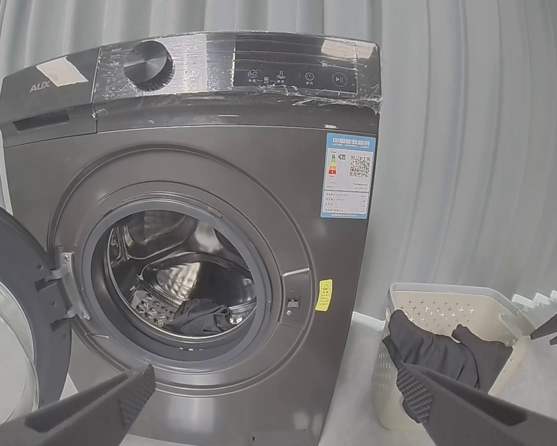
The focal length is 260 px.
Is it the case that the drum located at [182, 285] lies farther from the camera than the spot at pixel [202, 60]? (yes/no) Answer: Yes
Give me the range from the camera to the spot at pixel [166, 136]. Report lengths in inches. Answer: 12.2in
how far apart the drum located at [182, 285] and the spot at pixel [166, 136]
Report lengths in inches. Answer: 19.7in
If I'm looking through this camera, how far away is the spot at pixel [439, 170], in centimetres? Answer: 91.3cm
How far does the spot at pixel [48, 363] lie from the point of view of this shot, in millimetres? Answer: 304mm
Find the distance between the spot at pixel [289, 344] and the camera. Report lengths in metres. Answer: 0.415m
